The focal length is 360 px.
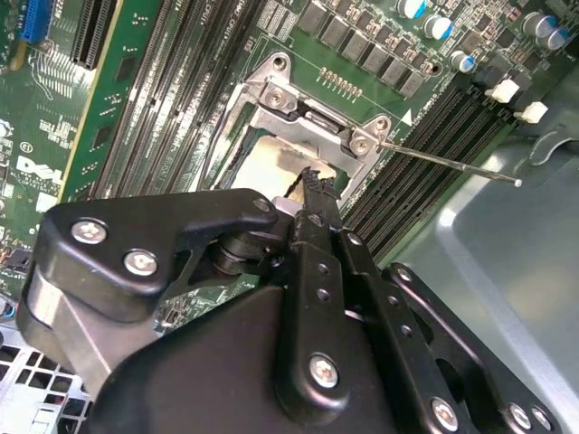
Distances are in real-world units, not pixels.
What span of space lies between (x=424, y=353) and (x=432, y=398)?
1.3 centimetres

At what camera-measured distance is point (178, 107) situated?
0.155m

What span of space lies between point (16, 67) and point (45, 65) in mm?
11

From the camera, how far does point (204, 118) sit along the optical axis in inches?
6.29

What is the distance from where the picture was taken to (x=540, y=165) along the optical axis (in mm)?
166

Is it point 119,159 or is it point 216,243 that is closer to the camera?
point 216,243

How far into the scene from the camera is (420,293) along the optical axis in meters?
0.112

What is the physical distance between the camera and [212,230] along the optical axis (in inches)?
3.72

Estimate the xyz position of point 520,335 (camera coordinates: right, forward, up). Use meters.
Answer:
(0.094, 0.143, -0.049)

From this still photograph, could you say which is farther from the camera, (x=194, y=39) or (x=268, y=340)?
(x=194, y=39)

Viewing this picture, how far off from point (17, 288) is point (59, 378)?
0.262 ft

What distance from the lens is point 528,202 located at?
16.4cm

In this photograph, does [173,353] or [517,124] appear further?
[517,124]

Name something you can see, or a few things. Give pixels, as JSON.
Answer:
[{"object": "thin locking lever", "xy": [447, 163]}]

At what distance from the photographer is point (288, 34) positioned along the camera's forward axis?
0.144m

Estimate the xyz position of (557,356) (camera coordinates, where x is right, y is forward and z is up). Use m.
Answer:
(0.099, 0.130, -0.052)

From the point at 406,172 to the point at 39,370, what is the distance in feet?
0.891

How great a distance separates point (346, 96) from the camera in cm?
16.1
